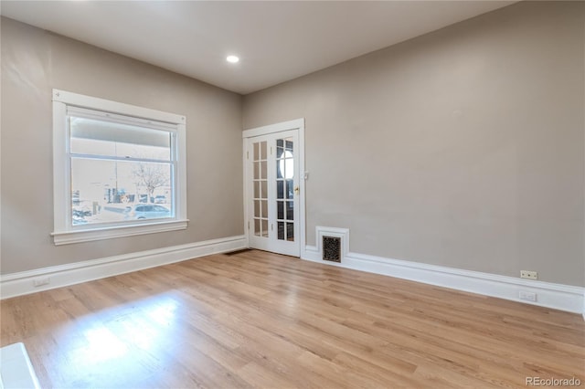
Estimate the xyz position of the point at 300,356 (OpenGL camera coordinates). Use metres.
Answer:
(0.05, -1.07, -1.74)

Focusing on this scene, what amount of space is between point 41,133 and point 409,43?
4.38 metres

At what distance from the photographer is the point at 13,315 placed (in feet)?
7.64

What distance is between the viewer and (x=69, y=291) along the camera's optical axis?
2893 millimetres

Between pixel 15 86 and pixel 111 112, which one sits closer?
pixel 15 86

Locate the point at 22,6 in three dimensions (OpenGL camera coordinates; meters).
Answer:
(-2.64, 1.83, -2.59)

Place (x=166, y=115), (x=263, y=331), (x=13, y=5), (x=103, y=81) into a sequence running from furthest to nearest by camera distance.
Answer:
(x=166, y=115) > (x=103, y=81) > (x=13, y=5) > (x=263, y=331)

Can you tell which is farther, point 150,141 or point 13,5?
point 150,141

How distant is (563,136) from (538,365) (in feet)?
6.49

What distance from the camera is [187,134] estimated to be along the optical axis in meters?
4.29

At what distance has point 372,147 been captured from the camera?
3531mm

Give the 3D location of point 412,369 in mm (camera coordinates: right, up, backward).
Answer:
(729, -1062, -1606)

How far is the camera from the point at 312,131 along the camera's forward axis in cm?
413

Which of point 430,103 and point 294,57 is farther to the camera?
point 294,57

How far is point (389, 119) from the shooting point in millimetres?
3381

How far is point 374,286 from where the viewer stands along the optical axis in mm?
3020

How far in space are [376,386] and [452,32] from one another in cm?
345

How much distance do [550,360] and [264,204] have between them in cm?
398

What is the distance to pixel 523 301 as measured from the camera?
2.53m

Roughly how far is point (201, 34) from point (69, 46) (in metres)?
1.59

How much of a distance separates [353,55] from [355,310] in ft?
10.5

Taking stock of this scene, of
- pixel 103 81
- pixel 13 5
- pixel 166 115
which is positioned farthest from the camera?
pixel 166 115

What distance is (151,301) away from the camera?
2635 millimetres
